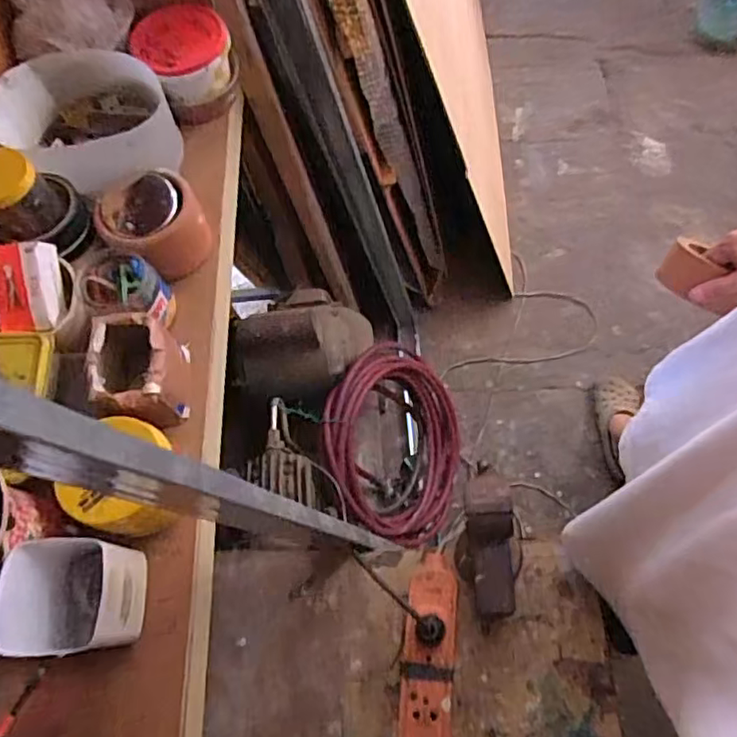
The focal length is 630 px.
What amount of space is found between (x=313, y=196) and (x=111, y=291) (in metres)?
0.532

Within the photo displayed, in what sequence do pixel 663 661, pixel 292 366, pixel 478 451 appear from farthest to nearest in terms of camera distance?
pixel 478 451 → pixel 292 366 → pixel 663 661

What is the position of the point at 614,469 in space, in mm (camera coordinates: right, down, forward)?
(557, 228, 1378)

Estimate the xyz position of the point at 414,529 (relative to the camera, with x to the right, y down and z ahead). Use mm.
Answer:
(86, 293, 1142)

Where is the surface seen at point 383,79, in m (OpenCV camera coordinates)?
(0.024, -0.426, 0.914)

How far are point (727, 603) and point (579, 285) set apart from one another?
1.264m

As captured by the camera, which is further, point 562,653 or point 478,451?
point 478,451

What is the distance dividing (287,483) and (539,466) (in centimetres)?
69.5

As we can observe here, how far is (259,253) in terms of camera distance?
1.303m

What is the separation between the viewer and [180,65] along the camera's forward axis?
0.714 meters

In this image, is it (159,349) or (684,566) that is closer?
(684,566)

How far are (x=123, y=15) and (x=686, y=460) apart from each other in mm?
738

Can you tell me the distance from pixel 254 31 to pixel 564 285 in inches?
40.56

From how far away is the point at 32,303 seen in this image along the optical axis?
1.974ft

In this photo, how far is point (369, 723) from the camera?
671mm

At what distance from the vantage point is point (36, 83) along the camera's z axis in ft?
2.318

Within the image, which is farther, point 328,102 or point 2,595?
point 328,102

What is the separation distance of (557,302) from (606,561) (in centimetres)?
105.3

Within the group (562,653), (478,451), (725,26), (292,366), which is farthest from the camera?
(725,26)

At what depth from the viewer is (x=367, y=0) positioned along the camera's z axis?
0.812 meters

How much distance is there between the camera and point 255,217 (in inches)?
45.75

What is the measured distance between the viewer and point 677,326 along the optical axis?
4.675 feet

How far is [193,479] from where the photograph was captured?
1.176ft
